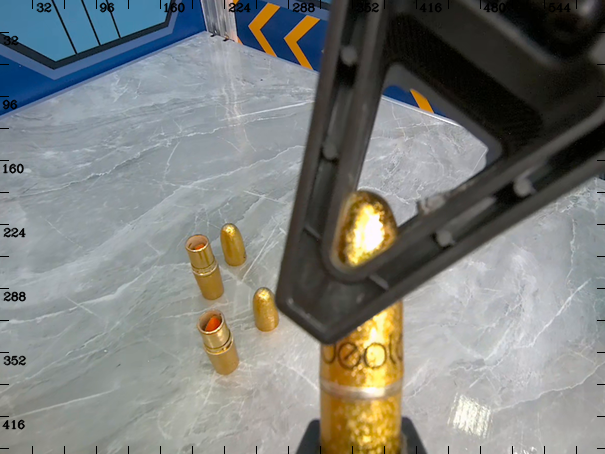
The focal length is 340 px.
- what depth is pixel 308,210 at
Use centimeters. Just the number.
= 6.9
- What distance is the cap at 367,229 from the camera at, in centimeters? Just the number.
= 7.4
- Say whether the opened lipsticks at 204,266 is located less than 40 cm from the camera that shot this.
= Yes.
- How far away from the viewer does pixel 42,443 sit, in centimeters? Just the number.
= 24.4
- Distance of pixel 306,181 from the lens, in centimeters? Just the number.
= 6.7
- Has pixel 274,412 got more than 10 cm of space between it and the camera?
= Yes.
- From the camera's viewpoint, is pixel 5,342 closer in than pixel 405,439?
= No.
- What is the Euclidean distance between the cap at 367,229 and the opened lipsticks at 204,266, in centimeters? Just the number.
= 22.8
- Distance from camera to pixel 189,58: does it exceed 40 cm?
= Yes.
